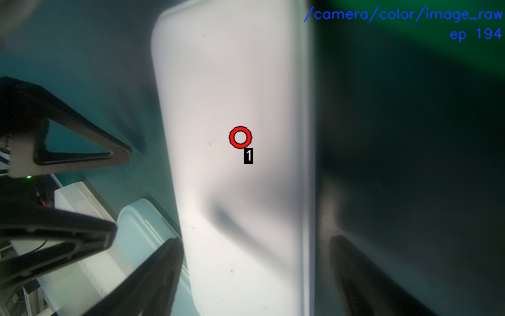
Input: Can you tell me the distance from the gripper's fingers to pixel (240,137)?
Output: 2.3 in
